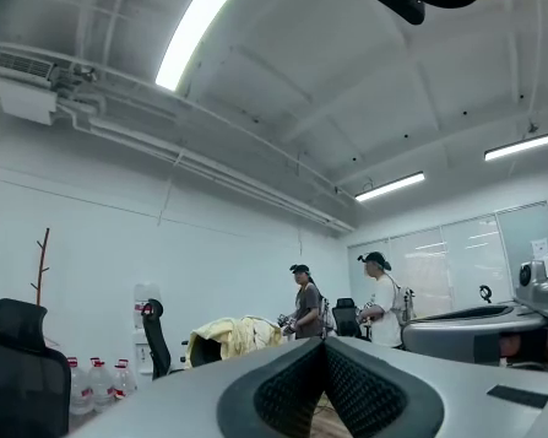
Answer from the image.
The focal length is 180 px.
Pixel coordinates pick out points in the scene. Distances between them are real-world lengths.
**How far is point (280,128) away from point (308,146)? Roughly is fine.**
60 cm

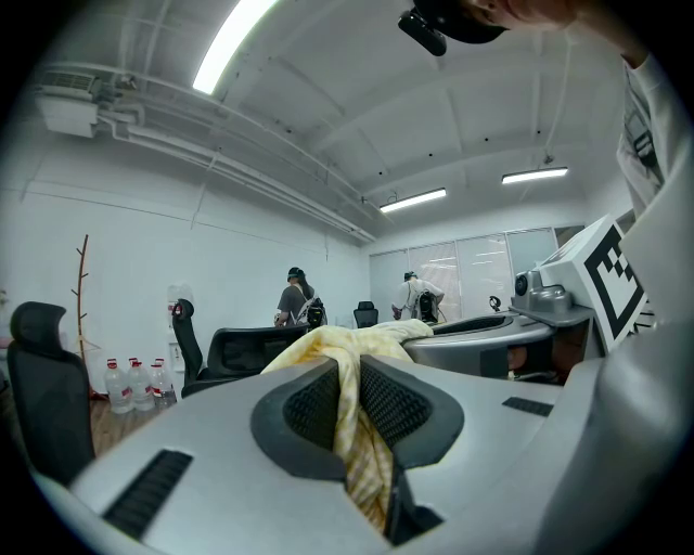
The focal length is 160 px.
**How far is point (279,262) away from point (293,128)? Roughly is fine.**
213 cm

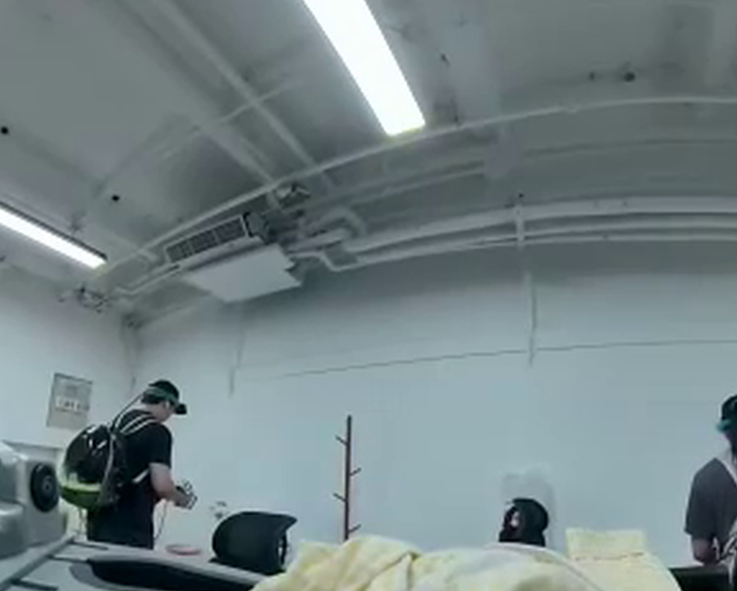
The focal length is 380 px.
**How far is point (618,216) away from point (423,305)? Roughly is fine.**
139 cm

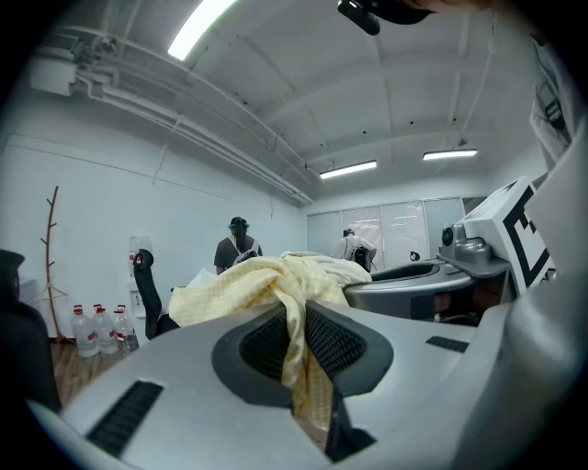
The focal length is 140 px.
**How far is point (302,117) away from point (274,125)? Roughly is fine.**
59 cm

